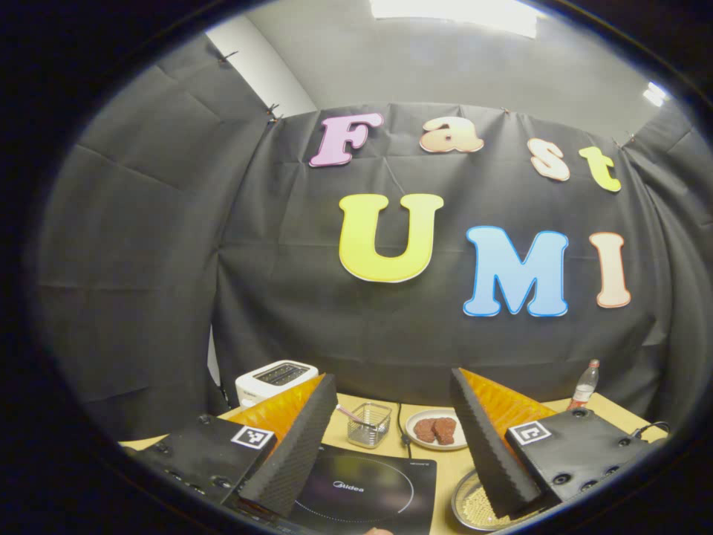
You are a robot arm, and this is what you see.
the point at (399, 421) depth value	21.3 inches.
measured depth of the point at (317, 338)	30.3 inches.
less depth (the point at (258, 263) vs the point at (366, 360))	The point at (366, 360).
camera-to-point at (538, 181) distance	25.5 inches.
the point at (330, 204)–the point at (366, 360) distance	24.8 inches.
